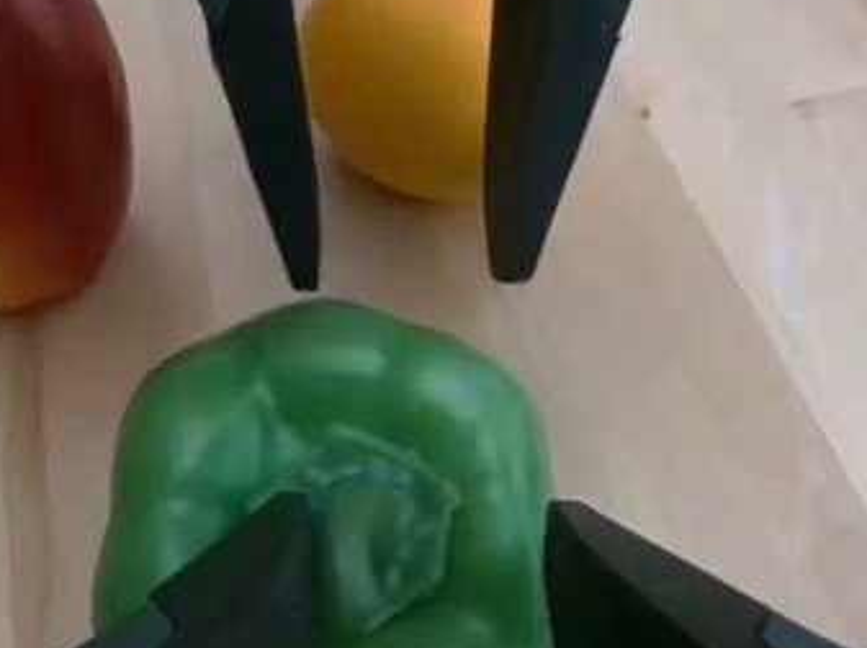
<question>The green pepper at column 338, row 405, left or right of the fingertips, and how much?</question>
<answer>1.3 centimetres to the left</answer>
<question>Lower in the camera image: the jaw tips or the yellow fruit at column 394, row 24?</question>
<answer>The jaw tips</answer>
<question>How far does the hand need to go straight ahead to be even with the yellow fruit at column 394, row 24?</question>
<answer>12.7 centimetres</answer>
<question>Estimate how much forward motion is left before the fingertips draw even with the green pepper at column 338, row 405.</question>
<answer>1.7 centimetres</answer>
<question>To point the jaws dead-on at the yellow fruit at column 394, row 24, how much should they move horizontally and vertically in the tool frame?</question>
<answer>0.2 centimetres to the left, 6.7 centimetres up</answer>
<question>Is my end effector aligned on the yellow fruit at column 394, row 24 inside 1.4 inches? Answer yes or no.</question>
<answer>No</answer>
